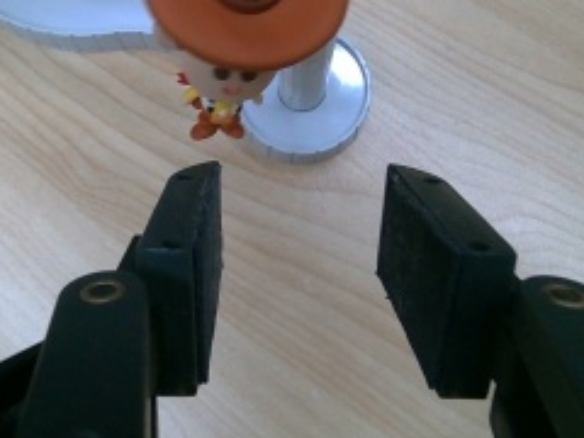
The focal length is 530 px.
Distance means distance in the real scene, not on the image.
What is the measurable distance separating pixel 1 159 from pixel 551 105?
0.809 ft

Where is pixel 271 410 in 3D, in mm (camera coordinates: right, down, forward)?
(-9, 77, 217)

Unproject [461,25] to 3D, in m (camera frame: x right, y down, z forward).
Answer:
(0.078, -0.089, 0.243)

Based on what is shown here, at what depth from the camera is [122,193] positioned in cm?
22.6

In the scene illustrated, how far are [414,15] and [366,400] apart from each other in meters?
0.171

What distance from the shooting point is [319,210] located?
22.9 cm

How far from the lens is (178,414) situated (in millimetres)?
215

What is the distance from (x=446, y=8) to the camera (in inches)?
9.62

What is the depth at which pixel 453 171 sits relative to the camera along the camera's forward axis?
234 mm

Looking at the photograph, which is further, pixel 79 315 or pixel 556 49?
pixel 556 49

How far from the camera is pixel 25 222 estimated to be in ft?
0.731

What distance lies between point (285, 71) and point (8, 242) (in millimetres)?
139

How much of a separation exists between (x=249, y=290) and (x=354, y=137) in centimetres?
7.9

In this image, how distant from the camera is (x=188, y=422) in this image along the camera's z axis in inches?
8.47

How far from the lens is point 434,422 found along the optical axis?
0.721ft

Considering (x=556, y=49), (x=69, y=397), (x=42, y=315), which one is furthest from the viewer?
(x=556, y=49)

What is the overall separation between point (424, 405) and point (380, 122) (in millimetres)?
119

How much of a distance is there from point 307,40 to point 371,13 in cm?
15.1

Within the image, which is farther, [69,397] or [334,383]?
[334,383]

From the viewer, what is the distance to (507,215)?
0.233m

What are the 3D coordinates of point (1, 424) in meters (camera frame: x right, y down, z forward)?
(-0.035, 0.025, 0.063)

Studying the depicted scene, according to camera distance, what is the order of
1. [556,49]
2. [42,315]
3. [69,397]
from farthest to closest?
1. [556,49]
2. [42,315]
3. [69,397]

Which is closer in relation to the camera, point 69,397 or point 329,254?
point 69,397
